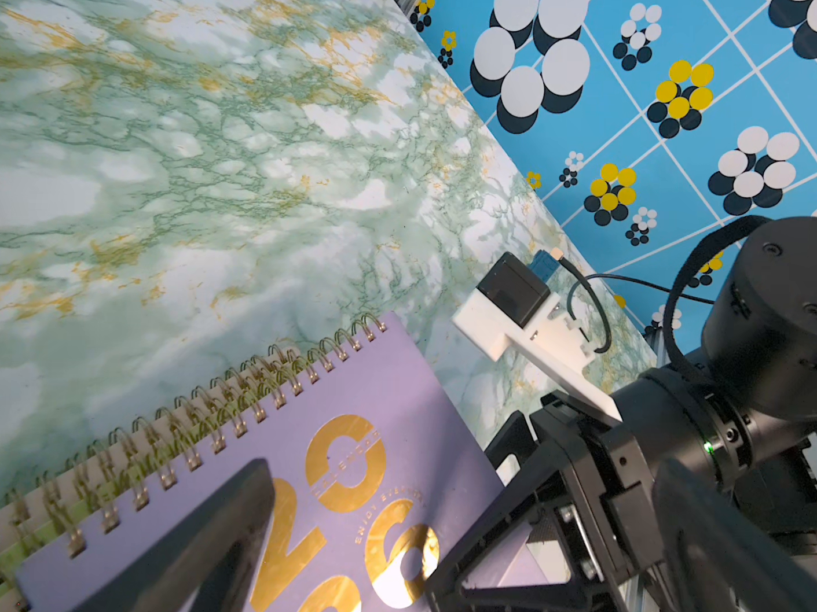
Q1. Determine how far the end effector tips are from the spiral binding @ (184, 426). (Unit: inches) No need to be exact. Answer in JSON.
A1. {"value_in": 6}

